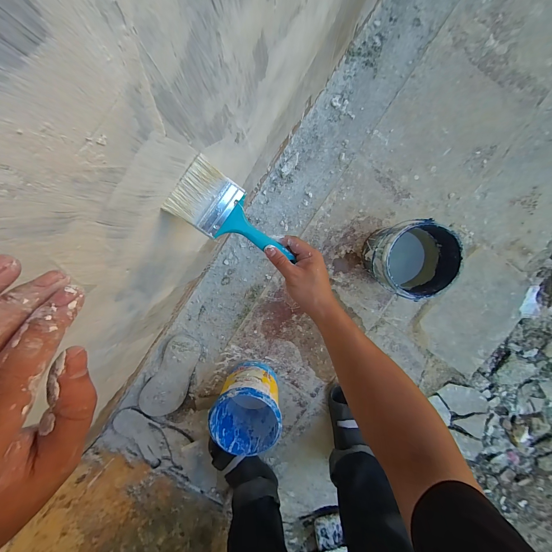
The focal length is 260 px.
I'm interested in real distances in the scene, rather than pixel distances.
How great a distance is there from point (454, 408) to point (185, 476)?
89.5 cm

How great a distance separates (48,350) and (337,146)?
689 millimetres

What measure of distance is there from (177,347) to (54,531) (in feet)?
1.439

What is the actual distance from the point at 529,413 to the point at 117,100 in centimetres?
134.6

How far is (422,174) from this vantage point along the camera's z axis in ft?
2.140

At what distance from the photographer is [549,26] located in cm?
61.0

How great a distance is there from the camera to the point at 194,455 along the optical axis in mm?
782

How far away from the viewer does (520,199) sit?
663mm

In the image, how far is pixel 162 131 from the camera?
23.1 centimetres

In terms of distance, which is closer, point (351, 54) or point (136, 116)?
point (136, 116)

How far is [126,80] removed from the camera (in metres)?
0.173

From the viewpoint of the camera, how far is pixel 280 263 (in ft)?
1.137

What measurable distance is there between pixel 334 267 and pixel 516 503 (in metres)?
1.171

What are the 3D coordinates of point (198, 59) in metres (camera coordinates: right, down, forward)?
(-0.065, -0.182, 0.219)

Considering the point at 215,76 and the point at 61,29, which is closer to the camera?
the point at 61,29

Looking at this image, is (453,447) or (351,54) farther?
(351,54)

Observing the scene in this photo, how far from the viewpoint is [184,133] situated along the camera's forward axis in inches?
10.31

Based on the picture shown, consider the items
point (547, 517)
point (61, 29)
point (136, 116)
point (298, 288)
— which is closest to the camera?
point (61, 29)

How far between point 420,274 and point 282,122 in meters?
0.477

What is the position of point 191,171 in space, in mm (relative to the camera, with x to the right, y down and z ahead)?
(-100, -123, 305)

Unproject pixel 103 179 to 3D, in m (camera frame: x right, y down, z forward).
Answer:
(-0.137, -0.076, 0.206)

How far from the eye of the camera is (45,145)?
152 mm

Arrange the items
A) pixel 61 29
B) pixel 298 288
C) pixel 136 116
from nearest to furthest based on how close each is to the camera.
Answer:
1. pixel 61 29
2. pixel 136 116
3. pixel 298 288
